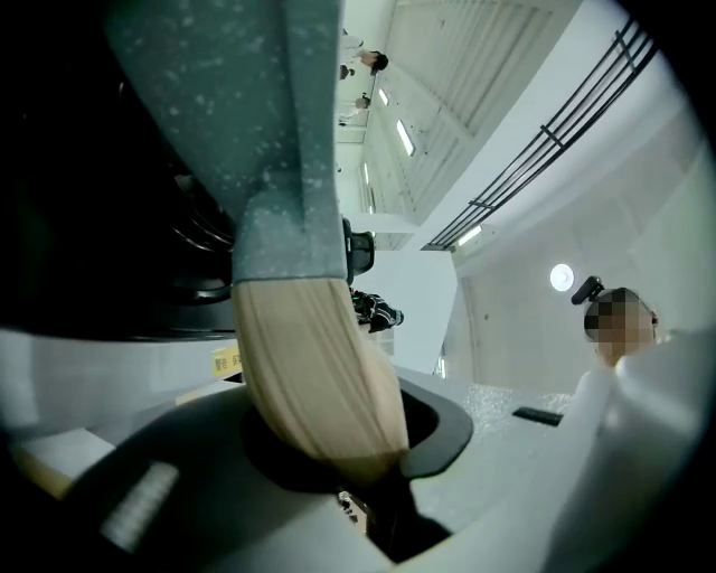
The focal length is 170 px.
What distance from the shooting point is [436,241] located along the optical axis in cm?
356.9

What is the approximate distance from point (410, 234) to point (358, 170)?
4.597 metres

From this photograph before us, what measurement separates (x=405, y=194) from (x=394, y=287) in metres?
2.046

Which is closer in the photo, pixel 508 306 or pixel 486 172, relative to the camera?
pixel 486 172

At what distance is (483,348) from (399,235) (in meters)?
4.276

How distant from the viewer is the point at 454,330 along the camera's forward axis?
5.465 metres

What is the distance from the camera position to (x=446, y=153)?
198.6cm

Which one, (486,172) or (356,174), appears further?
(356,174)

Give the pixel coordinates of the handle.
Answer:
[318, 376]

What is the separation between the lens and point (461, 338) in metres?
5.143

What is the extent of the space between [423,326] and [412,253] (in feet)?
5.103

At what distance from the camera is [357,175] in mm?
5839

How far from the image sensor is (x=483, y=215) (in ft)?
8.317

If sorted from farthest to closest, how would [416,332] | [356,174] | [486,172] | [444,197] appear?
[356,174], [416,332], [444,197], [486,172]

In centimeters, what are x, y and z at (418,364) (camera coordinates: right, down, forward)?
(125.7, 163.4, 311.8)

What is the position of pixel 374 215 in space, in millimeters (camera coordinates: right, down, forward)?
(277, -1095, 2579)

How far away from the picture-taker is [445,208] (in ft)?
7.035

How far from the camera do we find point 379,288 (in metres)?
3.220
